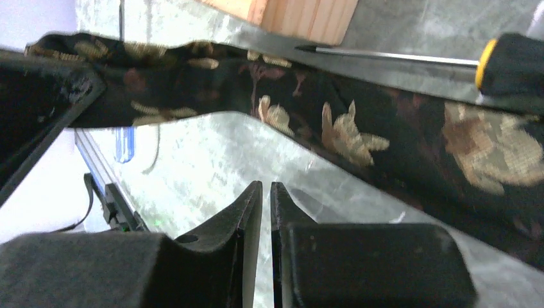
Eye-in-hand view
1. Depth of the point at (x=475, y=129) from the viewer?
The point at (x=475, y=129) lies at roughly 8.1 cm from the camera.
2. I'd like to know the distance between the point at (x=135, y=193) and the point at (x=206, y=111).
Between the point at (x=135, y=193) and the point at (x=206, y=111), the distance is 24.4 cm.
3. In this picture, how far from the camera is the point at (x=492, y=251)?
The z-distance from the camera to the point at (x=492, y=251) is 9.4 cm.
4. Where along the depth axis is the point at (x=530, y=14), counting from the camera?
Judging by eye, the point at (x=530, y=14) is 7.9 cm from the camera.
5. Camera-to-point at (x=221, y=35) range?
The camera is separated from the point at (x=221, y=35) by 17.7 cm.
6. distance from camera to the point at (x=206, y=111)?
In camera coordinates, the point at (x=206, y=111) has a depth of 15.9 cm.
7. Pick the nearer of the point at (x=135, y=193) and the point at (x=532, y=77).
Between the point at (x=135, y=193) and the point at (x=532, y=77), the one more in the foreground is the point at (x=532, y=77).
